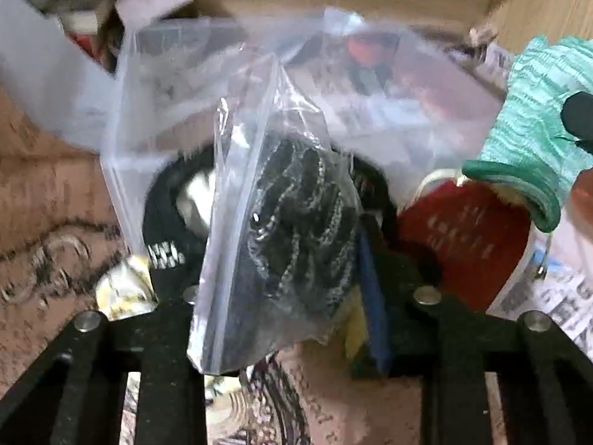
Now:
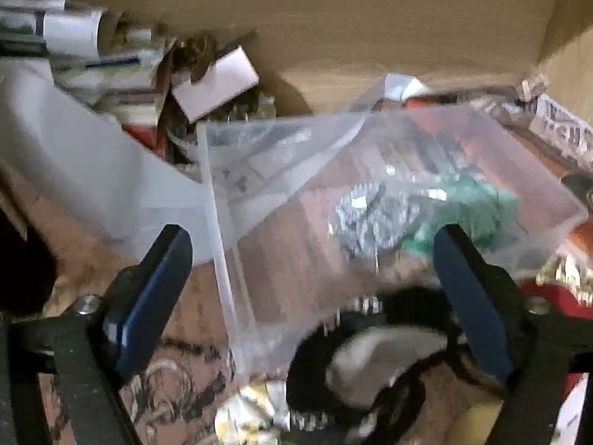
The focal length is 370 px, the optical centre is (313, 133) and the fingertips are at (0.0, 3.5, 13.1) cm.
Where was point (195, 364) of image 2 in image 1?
[95, 241]
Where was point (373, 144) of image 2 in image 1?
[305, 67]
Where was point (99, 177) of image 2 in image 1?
[36, 69]
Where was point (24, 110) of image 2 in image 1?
out of view
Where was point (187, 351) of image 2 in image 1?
[90, 228]
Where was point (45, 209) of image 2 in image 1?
out of view
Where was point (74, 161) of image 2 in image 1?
[17, 52]
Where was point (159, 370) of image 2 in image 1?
[63, 246]
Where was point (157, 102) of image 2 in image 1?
[98, 11]
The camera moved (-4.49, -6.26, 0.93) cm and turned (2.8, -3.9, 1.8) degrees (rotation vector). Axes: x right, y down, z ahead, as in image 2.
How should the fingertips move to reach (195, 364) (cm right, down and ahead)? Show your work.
In image 1: (95, 241)
Lens distortion: too large to triangulate
Depth ≈ 18.6 cm
Right of the camera ≈ -7.2 cm
Down from the camera ≈ 14.2 cm
From the fingertips = (right, down, depth) - fingertips = (-7.2, 14.2, 18.6) - (0.0, 3.5, 13.1) = (-7.2, 10.7, 5.5) cm
Between the fingers? no
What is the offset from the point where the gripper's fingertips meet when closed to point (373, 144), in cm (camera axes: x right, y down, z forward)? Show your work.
In image 1: (305, 67)
Lens distortion: small
With the camera's turn undone = (305, 67) rotated by (-2.8, 3.9, -1.8) degrees = (328, 85)
Shift in y = 85 - 144 = -59 px
Pixels from centre = 85 - 133 = -48 px
Depth = (focal length * move down - pixels from centre * move ahead) / shift = (370 * (-6.26) - (-48) * 0.93) / (-59) = (-2316.2 - (-44.64)) / (-59) = -2271.56 / (-59) = 38.5 cm
Right of the camera = (x - centre x) * depth / focal length = (373 - 313) * 38.5 / 370 = 6.2 cm
Down from the camera = (y - centre y) * depth / focal length = (144 - 133) * 38.5 / 370 = 1.1 cm
From the fingertips = (right, down, depth) - fingertips = (6.2, 1.1, 38.5) - (0.0, 3.5, 13.1) = (6.2, -2.4, 25.4) cm
Between the fingers? no
